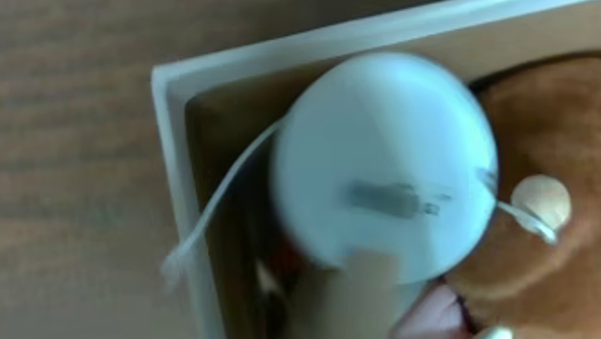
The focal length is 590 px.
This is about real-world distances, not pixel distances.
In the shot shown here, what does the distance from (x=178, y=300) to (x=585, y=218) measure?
0.139 meters

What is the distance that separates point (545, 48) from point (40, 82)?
0.176m

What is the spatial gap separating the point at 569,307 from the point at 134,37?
177 millimetres

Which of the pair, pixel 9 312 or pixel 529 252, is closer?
pixel 529 252

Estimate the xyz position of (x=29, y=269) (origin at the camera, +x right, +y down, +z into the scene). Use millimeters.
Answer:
(-93, 35, 212)

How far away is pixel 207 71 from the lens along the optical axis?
0.119 meters

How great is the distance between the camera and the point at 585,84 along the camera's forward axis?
0.142 metres

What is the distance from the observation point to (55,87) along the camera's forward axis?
0.734 ft

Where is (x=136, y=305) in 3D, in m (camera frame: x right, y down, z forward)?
(-0.056, 0.047, 0.208)

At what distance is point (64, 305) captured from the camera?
0.209 metres

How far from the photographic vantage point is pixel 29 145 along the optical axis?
22.0 centimetres

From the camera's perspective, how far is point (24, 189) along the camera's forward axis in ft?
0.713

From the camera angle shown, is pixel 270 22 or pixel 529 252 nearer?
pixel 529 252

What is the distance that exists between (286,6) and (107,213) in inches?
3.96

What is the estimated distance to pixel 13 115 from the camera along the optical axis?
0.729 ft

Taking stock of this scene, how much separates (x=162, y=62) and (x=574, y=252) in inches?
6.31

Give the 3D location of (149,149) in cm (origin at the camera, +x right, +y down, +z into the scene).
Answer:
(-5.4, -0.7, 21.9)

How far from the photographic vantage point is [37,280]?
21.1cm

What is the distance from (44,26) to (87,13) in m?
0.016

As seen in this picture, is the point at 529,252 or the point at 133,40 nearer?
the point at 529,252

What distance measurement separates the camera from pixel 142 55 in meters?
0.225
